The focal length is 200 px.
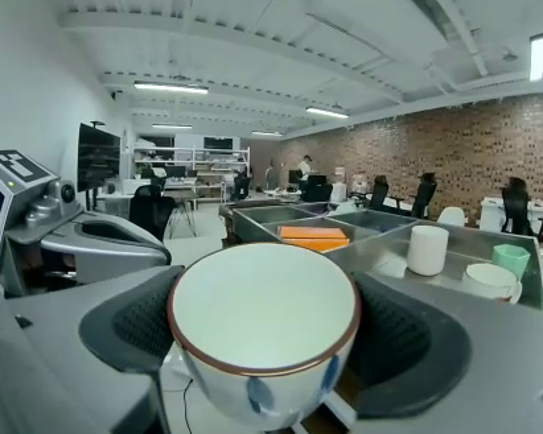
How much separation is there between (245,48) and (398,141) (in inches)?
141.94

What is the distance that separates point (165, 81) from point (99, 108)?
132.9 cm

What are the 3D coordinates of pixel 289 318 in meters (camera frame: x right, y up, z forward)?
(0.007, -0.038, 0.073)

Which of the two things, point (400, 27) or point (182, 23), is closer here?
point (400, 27)

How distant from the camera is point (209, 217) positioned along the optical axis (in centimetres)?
465.9

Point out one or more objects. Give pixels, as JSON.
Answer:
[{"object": "cup", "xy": [263, 313]}]

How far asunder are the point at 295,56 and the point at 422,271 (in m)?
2.802

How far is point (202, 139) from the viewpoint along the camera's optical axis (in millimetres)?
4997

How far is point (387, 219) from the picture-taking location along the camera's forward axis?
0.662 meters

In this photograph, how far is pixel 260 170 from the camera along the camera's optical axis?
5987mm

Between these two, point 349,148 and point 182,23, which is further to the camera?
point 349,148

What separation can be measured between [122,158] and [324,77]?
4023 mm

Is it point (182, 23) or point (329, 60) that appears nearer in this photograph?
point (182, 23)

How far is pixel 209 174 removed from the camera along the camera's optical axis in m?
5.451

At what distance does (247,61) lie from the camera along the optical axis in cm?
244.5

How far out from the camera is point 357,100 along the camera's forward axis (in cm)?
395.2

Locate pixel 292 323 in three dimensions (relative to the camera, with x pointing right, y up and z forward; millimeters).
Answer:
(8, -40, 72)

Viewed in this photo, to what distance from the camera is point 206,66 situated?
2552 millimetres
